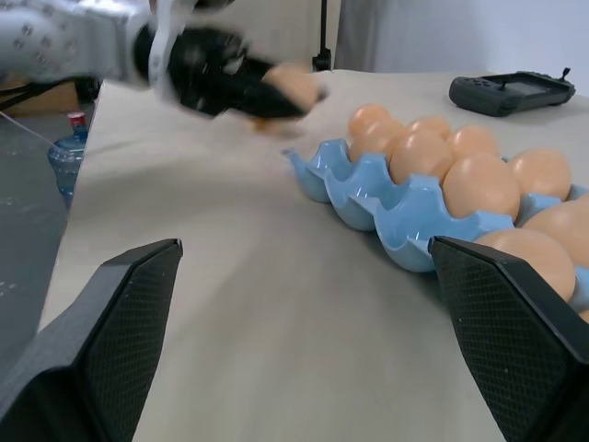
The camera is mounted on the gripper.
Find the distance between pixel [221, 273] and pixel [172, 257]. Measure in inches. Answer in JSON.
Answer:
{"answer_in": 4.5}
Which is nearer to the camera, would you say: pixel [172, 257] or pixel [265, 408]? Answer in JSON.
Answer:
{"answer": "pixel [172, 257]"}
Looking at this photo, what's the depth of pixel [161, 63] in inches? Answer in JSON.
Answer:
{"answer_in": 10.4}
Depth estimate for pixel [221, 273], please. Measure in inches. Answer in JSON.
Answer:
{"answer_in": 8.2}
depth of pixel [303, 408]
Measure in inches. Answer in JSON.
Answer:
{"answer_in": 5.6}
Assess if pixel [316, 251] is at a larger distance from the camera than pixel [285, 343]. Answer in JSON.
Answer:
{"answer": true}
